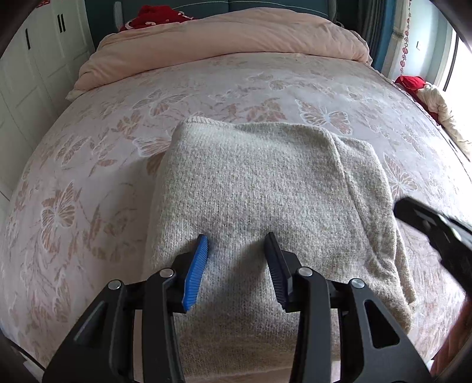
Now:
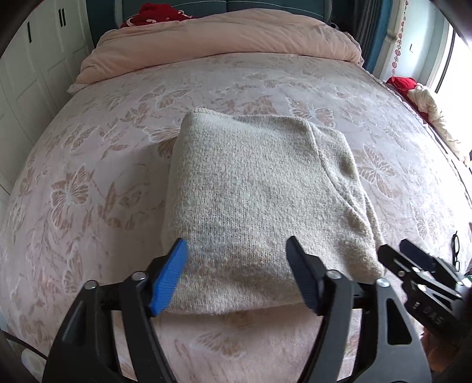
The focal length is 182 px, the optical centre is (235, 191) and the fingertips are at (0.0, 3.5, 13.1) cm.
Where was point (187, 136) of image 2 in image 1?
[172, 156]
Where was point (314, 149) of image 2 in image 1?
[339, 170]
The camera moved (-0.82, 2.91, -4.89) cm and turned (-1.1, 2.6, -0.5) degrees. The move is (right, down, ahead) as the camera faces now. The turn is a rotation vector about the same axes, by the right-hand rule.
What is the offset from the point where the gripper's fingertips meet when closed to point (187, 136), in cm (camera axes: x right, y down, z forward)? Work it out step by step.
Match in image 1: (172, 156)
Lens distortion: small
Corrected for the turn = (172, 156) rotated by (1.1, -2.6, 0.5) degrees = (163, 151)
Parallax in x = 163 - 187 = -24 px
Pixels from centre = 163 - 235 = -72 px
Depth = (focal length · move right - pixels from centre · move ahead) / parallax = (182 · (-0.82) - (-72) · (-4.89)) / (-24) = (-149.24 - 352.08) / (-24) = -501.32 / (-24) = 20.9 cm
Right of the camera ≈ -5.9 cm
Down from the camera ≈ -6.8 cm
From the fingertips = (right, down, depth) - fingertips = (-5.9, -6.8, 20.9) - (0.0, 3.5, 13.1) = (-5.9, -10.3, 7.8) cm
Between the fingers? no
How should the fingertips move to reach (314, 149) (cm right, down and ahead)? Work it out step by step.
Match in image 1: (339, 170)
Lens distortion: too large to triangulate
Estimated depth ≈ 20.4 cm
Right of the camera ≈ 9.7 cm
Down from the camera ≈ -5.2 cm
From the fingertips = (right, down, depth) - fingertips = (9.7, -5.2, 20.4) - (0.0, 3.5, 13.1) = (9.7, -8.7, 7.3) cm
Between the fingers? no
